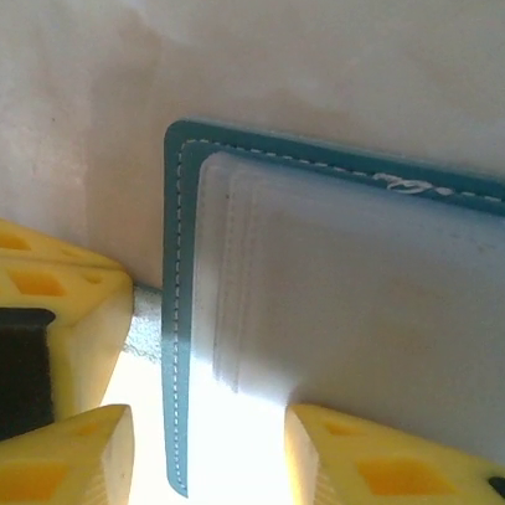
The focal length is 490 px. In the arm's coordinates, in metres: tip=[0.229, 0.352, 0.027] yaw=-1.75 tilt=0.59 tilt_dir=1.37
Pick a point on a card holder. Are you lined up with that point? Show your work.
Card holder: pixel (175, 312)
Where the gripper would land: (237, 397)
Offset right in the image ≈ -0.018 m
Offset up in the image ≈ 0.013 m
Image right, in the arm's axes = (cos(yaw), sin(yaw)) = (cos(-1.75), sin(-1.75)) = (-0.178, -0.984)
Image up, in the arm's axes = (-sin(yaw), cos(yaw)) = (0.984, -0.178)
Move = offset right · image right + offset up · image up = -0.018 · (-0.178, -0.984) + 0.013 · (0.984, -0.178) = (0.016, 0.015) m
Goal = tip + move = (0.229, 0.352) + (0.016, 0.015) = (0.245, 0.367) m
Length of the move = √(0.016² + 0.015²) = 0.022 m
Lined up (within 0.02 m)? 0.022 ≥ 0.02, so no
